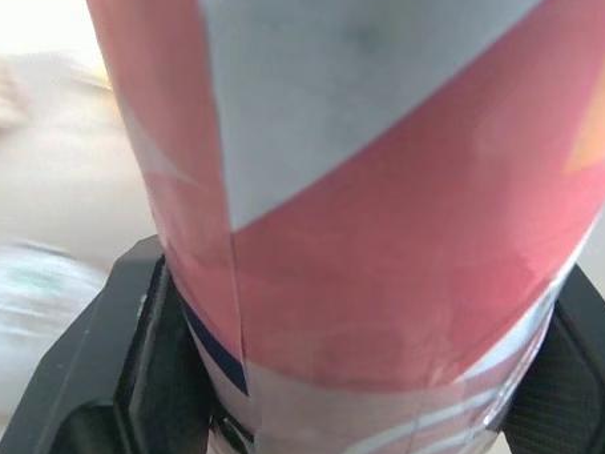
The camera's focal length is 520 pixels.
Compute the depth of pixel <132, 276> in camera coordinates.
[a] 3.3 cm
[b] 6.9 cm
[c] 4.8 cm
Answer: [b] 6.9 cm
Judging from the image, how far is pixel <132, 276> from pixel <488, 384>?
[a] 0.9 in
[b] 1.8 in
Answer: [b] 1.8 in
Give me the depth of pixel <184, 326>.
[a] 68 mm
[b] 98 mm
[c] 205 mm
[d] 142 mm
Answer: [a] 68 mm
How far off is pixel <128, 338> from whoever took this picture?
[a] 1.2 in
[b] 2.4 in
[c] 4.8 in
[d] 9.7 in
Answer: [b] 2.4 in
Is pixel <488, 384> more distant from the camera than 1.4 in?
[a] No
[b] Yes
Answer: [b] Yes
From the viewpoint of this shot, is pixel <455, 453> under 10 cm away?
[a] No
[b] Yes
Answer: [b] Yes
